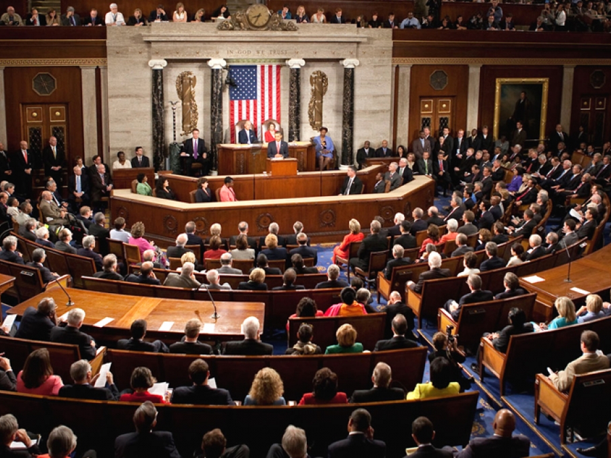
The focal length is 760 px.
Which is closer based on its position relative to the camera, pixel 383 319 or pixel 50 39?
pixel 383 319

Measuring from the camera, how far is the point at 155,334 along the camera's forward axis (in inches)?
274

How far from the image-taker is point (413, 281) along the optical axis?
9.11m

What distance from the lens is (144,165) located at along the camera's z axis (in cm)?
1580

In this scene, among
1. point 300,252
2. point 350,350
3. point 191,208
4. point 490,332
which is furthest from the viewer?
point 191,208

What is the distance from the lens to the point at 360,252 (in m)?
10.1

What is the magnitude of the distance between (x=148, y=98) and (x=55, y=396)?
457 inches

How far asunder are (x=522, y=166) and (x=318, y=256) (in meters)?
5.32

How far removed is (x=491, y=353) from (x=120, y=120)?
37.0 feet

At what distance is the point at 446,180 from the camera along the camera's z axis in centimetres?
1695

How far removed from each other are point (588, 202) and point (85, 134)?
10.3m

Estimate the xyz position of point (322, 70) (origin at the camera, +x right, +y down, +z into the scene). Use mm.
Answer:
(397, -3627, 17371)

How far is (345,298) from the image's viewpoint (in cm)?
748

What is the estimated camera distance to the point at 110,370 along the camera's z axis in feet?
22.0

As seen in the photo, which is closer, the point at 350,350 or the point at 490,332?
the point at 350,350

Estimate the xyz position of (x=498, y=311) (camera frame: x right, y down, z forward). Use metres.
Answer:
(1.97, 0.84, 7.70)

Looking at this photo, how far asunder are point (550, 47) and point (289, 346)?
46.8 feet

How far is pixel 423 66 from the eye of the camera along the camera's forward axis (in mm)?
18034

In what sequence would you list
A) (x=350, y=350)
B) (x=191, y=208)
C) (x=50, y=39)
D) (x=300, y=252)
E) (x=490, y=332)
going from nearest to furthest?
(x=350, y=350) → (x=490, y=332) → (x=300, y=252) → (x=191, y=208) → (x=50, y=39)

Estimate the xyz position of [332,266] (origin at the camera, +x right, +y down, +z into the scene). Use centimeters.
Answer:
(30, 41, 828)

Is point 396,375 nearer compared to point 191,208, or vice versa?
point 396,375

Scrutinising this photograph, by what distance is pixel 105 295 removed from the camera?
7892mm

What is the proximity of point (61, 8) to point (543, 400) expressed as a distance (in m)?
14.0
